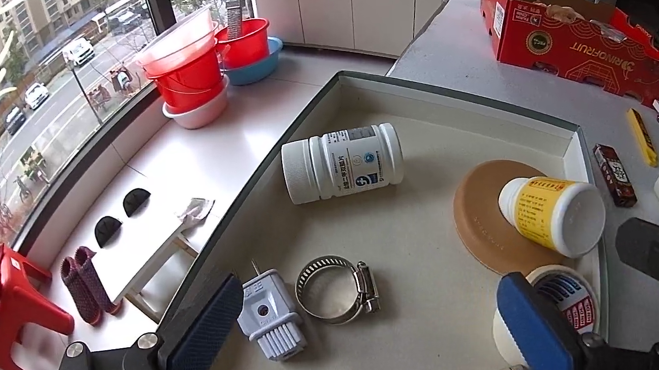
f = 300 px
Is a leftward move in the image the correct choice for getting from the tape roll to the white pill bottle near (343, 163)?
A) no B) yes
Answer: B) yes
Looking at a see-through print of this image from the printed side, is the yellow-labelled bottle near (553, 215) to the left or right of the grey plug?
A) left B) right
Answer: B) right
Bucketing x into two bins where bin 0 is the right half, which does the part of the shallow tray near (573, 148) fall in, column 0 or column 1?
A) column 1 B) column 0
Answer: B) column 0
Tap the grey plug on its right side, camera view. Does the grey plug end up farther or closer, relative to the yellow-labelled bottle near (553, 215)?
A) farther B) closer
Answer: A) farther
If the tape roll were pushed to the left in the image, would it end up nearer the photo's centre?
A) yes B) no
Answer: A) yes
Which side of the photo, bottom or top, should a crop start from so that the white pill bottle near (343, 163) disappears before the grey plug?
A) bottom B) top
Answer: B) top
